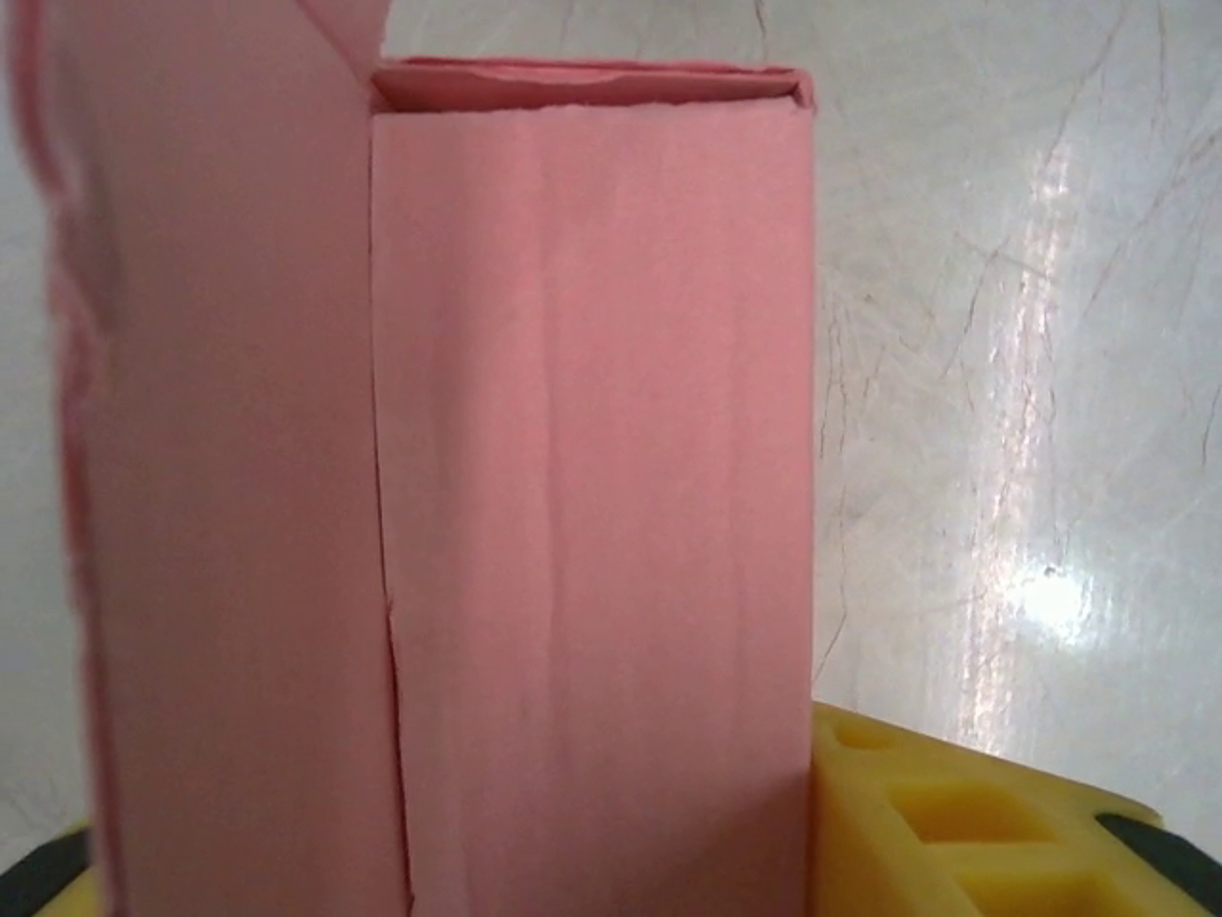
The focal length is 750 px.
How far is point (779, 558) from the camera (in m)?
0.07
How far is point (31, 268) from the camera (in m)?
0.17
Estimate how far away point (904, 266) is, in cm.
16.3
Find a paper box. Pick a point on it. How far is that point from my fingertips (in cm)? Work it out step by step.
Where the fingertips would meet: pixel (606, 744), depth ≈ 9.3 cm
Paper box: pixel (434, 342), depth ≈ 6.3 cm
Forward = object depth − fingertip depth = 6.3 − 9.3 = -3.0 cm
Right of the fingertips ≈ -1.5 cm
Down from the fingertips ≈ -4.5 cm
Distance = √(forward² + right² + down²) = √((-3.0)² + (-1.5)² + (-4.5)²) = 5.6 cm
